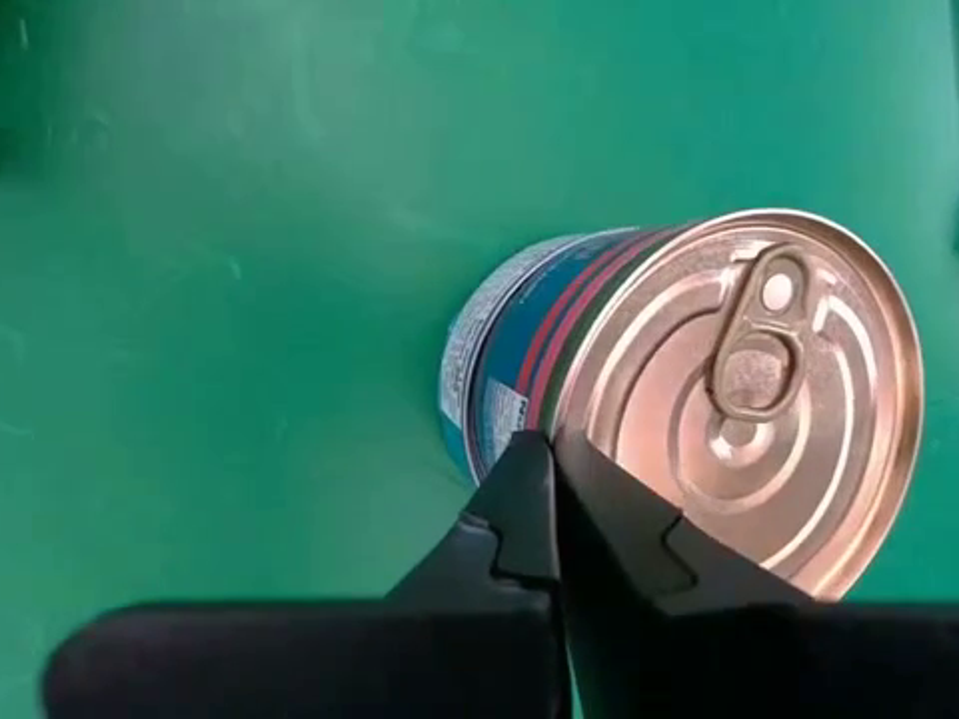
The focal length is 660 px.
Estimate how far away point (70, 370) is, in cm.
15.8
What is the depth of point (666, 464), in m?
0.126
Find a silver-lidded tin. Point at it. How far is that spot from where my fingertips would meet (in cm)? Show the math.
Where the fingertips would meet: pixel (541, 472), depth ≈ 10.9 cm
Silver-lidded tin: pixel (708, 340), depth ≈ 12.5 cm
Ahead = object depth − fingertip depth = 12.5 − 10.9 = 1.6 cm
Right of the fingertips ≈ 3.4 cm
Down from the fingertips ≈ -2.2 cm
Total distance = √(ahead² + right² + down²) = √(1.6² + 3.4² + (-2.2)²) = 4.4 cm
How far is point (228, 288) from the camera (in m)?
0.165
